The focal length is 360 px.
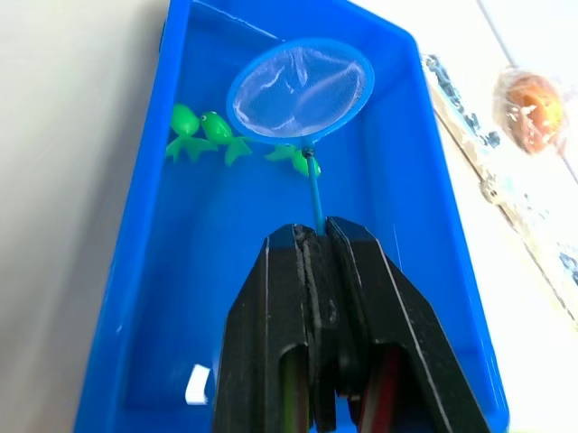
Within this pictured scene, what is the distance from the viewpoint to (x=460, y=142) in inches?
16.69

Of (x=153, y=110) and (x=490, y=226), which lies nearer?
(x=153, y=110)

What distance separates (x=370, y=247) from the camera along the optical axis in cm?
7.2

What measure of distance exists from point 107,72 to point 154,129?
0.099 m

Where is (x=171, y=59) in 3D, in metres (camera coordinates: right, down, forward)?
(-0.062, -0.081, 0.184)

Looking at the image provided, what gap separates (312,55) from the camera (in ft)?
0.589

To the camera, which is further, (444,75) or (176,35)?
(444,75)

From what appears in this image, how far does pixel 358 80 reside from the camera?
0.175 meters

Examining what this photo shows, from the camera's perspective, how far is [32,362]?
0.159 metres

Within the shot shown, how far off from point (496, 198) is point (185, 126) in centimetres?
37.1

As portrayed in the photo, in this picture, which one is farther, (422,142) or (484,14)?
(484,14)

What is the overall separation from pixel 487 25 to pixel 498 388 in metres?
0.695

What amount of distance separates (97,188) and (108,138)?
0.034 m

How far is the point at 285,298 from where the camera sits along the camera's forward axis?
0.203 ft

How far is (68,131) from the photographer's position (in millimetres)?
206

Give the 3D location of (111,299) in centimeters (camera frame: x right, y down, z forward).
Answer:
(-6.1, 2.9, 12.1)

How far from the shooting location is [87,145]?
20.9 cm

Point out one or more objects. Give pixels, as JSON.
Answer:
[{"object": "net", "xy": [300, 90]}]
